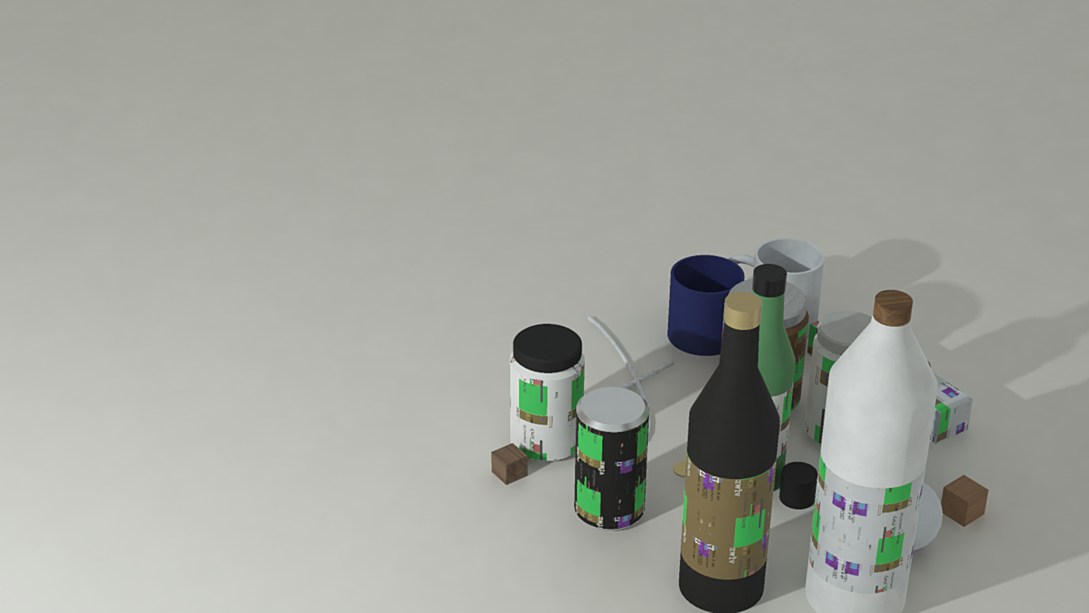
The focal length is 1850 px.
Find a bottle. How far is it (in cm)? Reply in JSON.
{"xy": [730, 472], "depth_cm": 152.9}
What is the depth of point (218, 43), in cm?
258.1
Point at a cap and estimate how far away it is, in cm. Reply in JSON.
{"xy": [798, 485], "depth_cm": 172.0}
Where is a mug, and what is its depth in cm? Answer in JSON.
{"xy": [700, 302], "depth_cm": 191.1}
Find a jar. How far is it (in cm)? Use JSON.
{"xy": [545, 390], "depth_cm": 174.0}
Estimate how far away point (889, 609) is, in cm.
159.8
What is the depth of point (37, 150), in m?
2.31
